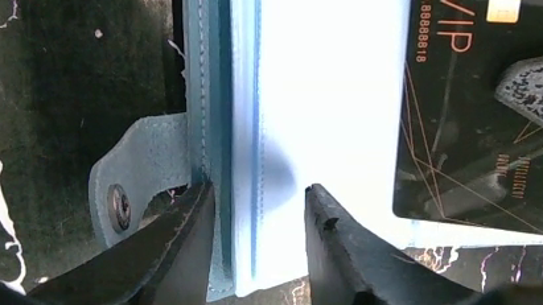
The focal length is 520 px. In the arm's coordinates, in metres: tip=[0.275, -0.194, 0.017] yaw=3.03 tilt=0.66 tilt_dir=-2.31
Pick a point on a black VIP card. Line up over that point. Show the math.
Black VIP card: at (477, 165)
Spot straight below the gripper: (256, 194)
Gap right in the picture ≈ 0.070 m
Gap up in the picture ≈ 0.003 m
Picture right, in the arm's axes = (cos(yaw), sin(yaw)) = (cos(3.03), sin(3.03)) = (-0.994, 0.111)
Picture up, in the arm's axes = (-sin(yaw), cos(yaw)) = (-0.111, -0.994)
Move = gap right × picture right + gap up × picture up = 0.070 × (-0.994, 0.111) + 0.003 × (-0.111, -0.994) = (-0.070, 0.005) m
Target = tip + move = (0.275, -0.194) + (-0.070, 0.005) = (0.205, -0.189) m
Distance to move = √((-0.070)² + 0.005²) = 0.070 m
Lined up to begin with (within 0.02 m)? 0.070 ≥ 0.02, so no
